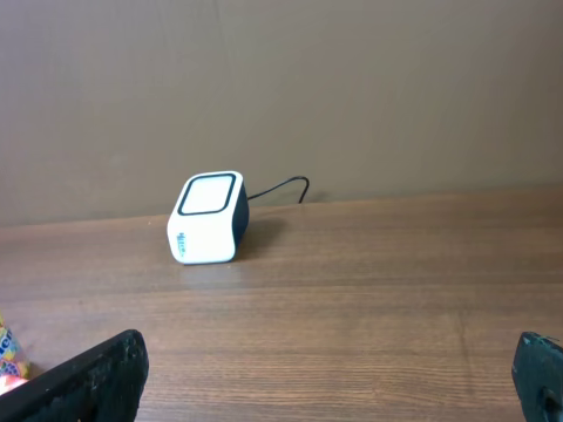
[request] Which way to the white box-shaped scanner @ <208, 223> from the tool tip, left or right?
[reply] Looks like left.
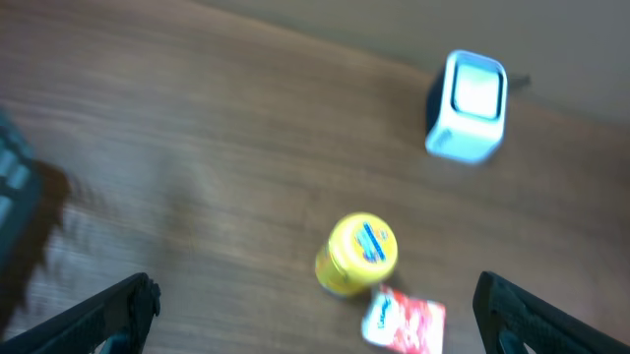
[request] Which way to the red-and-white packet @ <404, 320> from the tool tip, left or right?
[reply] Looks like right.
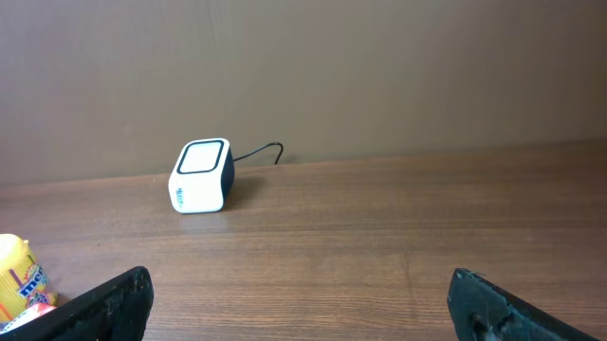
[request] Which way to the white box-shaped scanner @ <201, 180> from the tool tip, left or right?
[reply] Looks like left.
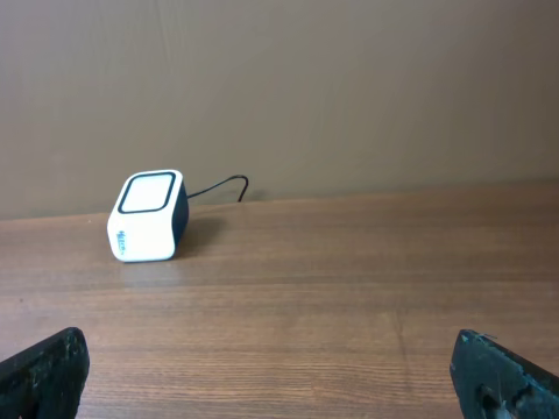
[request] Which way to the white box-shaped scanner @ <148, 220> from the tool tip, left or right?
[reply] Looks like left.
